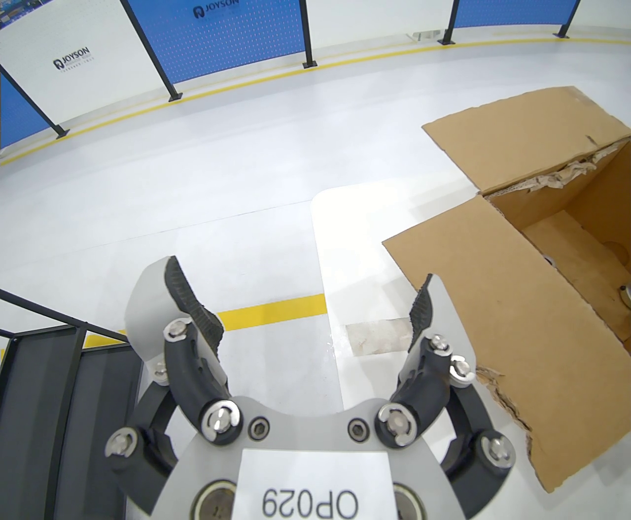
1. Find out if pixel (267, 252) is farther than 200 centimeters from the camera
nope
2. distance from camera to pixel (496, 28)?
I'd say 226.3 centimeters.
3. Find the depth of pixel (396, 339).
It's about 33.6 centimeters away.
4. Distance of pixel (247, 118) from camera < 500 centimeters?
yep
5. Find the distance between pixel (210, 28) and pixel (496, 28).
About 301.5 centimeters.
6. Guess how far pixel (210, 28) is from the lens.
I'd say 197.1 centimeters.
